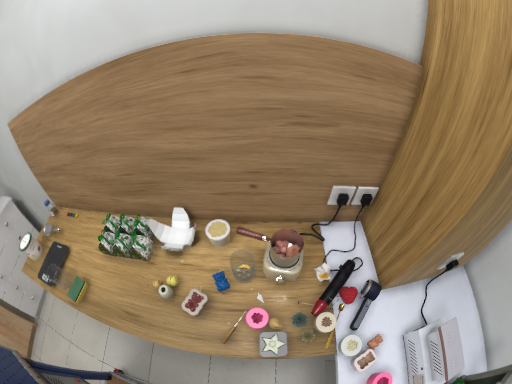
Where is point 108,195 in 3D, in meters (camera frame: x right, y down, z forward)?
(-0.625, 0.015, 0.673)

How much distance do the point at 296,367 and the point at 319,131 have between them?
1272 mm

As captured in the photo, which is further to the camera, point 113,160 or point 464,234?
point 113,160

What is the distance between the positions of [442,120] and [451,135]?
0.045 metres

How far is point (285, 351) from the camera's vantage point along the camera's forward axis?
0.395 m

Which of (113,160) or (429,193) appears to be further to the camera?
(113,160)

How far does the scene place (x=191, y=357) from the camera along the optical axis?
0.877 meters

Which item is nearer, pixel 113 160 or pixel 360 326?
pixel 360 326

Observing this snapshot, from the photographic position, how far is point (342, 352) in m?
0.370

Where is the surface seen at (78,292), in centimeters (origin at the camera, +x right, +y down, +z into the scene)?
(-64.8, 36.7, 44.2)

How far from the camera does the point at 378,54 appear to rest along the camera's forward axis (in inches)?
12.10

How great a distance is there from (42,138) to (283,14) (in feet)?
3.202

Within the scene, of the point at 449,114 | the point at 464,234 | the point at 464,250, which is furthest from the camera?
the point at 464,250

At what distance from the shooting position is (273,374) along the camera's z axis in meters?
0.814

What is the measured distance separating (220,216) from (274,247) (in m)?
0.262

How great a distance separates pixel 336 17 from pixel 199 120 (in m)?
0.410

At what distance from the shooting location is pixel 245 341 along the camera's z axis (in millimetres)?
433

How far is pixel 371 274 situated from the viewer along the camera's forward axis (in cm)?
55.6

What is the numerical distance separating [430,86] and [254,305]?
29.84 inches

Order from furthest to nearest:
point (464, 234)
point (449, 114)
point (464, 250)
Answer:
point (464, 250) → point (464, 234) → point (449, 114)

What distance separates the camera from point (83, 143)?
0.489 metres

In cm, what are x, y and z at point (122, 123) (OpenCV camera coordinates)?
(-38.3, -19.7, 45.2)

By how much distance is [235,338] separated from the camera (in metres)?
0.439
